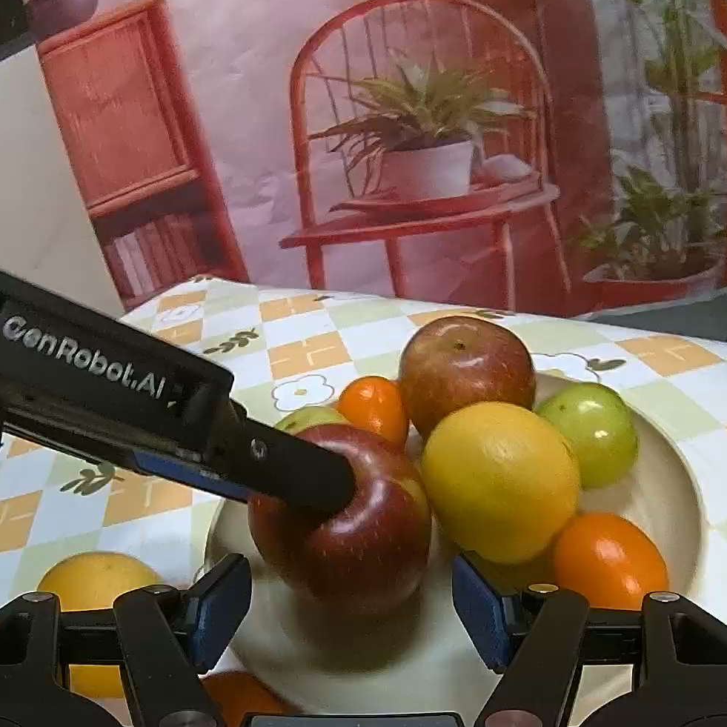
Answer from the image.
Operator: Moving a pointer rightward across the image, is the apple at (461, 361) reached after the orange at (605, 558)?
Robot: No.
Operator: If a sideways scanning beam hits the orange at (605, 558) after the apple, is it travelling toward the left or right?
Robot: Right.
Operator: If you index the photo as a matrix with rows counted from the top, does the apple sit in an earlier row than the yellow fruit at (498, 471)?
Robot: Yes.
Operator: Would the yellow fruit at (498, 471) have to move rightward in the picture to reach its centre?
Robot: No.
